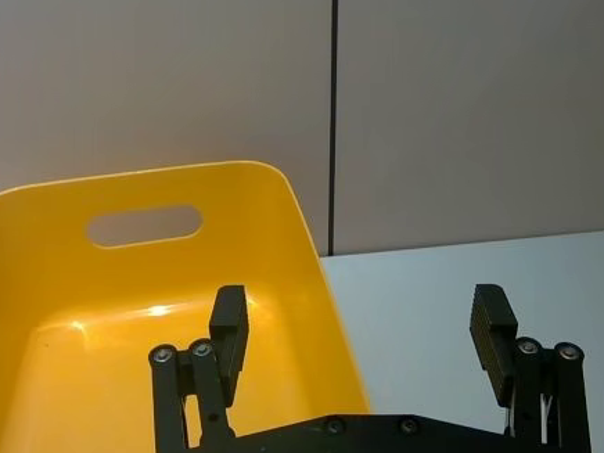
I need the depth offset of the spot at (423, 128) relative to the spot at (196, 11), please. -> 7.2 cm behind.
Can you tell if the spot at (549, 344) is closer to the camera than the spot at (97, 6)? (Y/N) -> N
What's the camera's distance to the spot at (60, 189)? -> About 36.4 cm.
